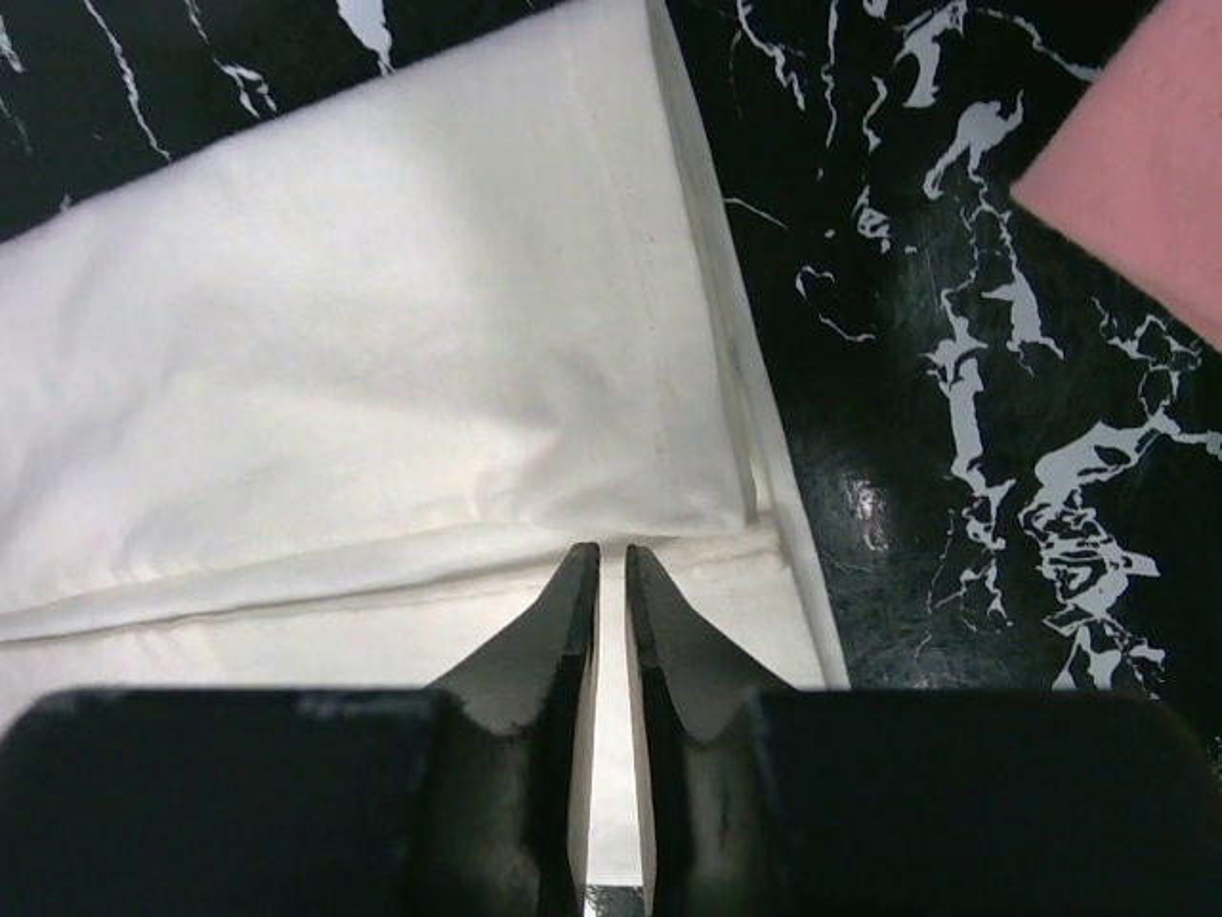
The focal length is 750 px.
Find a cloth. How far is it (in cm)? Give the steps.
Pixel: (392, 342)
Edge pixels: (294, 115), (381, 586)
Apparent span = sqrt((381 - 294)^2 + (586 - 115)^2) = 479 px
Physical span ≈ 12.9 cm
Distance from the camera = focal length * physical span / apparent span = 750 * 12.9 / 479 = 20.2 cm
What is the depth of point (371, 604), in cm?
23.0
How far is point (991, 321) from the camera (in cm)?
16.5
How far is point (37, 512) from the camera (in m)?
0.239
